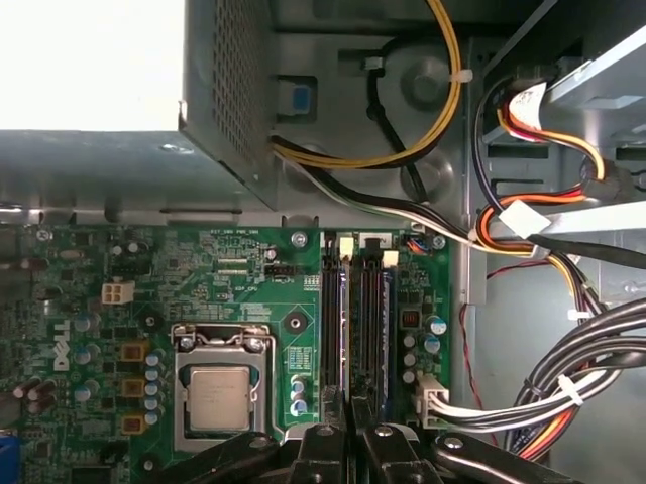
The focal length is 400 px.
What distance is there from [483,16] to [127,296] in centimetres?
22.6

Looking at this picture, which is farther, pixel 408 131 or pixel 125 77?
pixel 408 131

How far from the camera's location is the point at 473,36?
0.212 meters

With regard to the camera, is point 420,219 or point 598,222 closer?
point 598,222

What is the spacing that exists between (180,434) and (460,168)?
203 mm

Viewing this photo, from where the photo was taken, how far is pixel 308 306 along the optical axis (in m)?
0.207

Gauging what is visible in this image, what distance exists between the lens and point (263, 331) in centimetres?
20.5

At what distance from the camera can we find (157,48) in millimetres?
66

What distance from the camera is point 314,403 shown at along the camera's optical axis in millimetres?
204

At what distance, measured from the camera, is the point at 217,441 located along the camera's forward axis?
201mm

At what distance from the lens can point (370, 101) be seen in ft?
0.713

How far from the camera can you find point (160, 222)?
0.210 m

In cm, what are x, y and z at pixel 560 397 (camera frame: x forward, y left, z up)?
(15.4, -9.3, -5.9)

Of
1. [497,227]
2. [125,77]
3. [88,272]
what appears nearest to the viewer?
[125,77]

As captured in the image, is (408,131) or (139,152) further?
(408,131)

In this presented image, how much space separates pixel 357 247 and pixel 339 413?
0.091 metres

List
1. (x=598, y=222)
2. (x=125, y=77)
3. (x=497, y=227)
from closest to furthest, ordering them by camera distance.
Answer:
(x=125, y=77)
(x=598, y=222)
(x=497, y=227)

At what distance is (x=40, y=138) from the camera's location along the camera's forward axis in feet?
0.235

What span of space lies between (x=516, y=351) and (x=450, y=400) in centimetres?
4.7

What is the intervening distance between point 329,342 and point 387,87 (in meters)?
0.140

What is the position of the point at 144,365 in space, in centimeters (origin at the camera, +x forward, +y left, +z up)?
(20.3, 9.0, -6.0)

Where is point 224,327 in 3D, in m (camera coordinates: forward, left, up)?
(0.205, 0.050, -0.041)

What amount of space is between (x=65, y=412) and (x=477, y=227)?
0.747 ft
